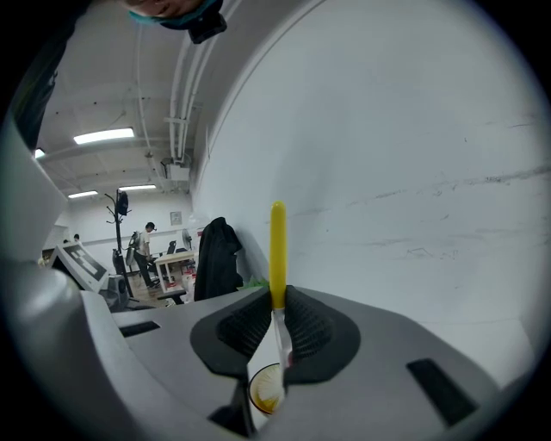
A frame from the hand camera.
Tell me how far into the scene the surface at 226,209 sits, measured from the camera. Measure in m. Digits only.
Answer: 1.17
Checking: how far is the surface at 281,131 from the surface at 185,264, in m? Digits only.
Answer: 4.21
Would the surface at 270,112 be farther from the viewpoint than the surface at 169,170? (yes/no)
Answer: no
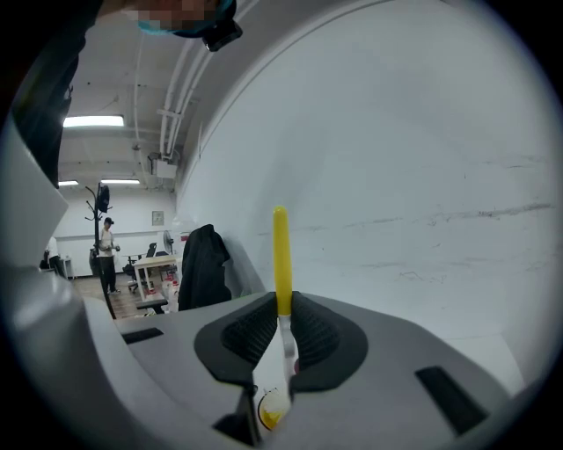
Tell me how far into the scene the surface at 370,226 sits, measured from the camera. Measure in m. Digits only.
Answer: 0.31
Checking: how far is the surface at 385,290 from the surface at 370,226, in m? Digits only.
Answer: 0.18
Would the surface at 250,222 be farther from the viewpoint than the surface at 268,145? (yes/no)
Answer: yes
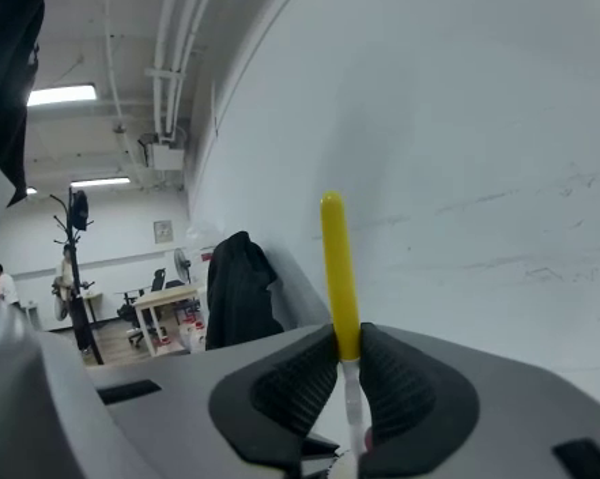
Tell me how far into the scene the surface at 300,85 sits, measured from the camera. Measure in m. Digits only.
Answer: 0.64
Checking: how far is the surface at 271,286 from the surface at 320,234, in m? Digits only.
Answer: 0.55
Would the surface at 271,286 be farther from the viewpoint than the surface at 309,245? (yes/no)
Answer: yes
